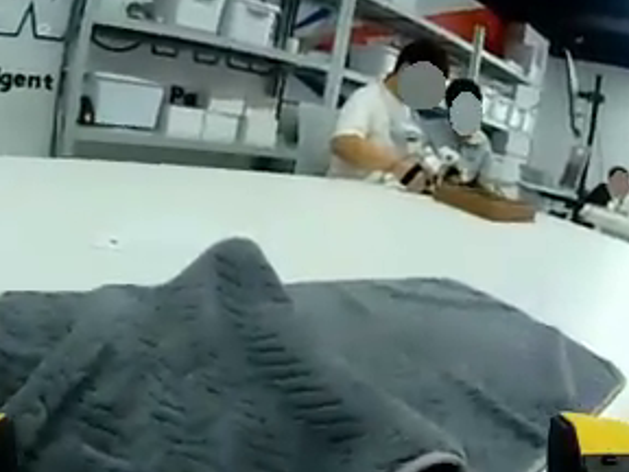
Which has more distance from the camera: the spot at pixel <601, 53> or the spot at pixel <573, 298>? The spot at pixel <601, 53>
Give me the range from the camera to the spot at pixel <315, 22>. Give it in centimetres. Approximately 322.2 centimeters
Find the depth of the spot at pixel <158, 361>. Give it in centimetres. Approximately 30.8 centimeters
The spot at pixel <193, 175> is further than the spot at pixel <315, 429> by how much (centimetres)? Approximately 82.9 centimeters
